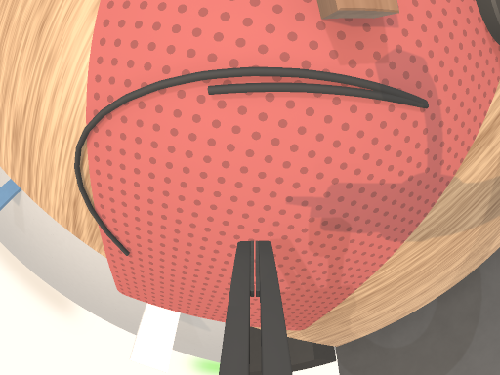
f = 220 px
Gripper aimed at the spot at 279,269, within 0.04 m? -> No
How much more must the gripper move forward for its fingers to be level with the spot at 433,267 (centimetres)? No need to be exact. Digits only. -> 5
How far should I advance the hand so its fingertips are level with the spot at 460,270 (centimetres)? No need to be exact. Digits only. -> 5
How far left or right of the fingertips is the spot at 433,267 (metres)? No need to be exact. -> right 0.26
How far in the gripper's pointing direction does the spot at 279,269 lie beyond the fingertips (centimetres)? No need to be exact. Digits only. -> 5
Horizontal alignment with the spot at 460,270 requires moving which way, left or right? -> right
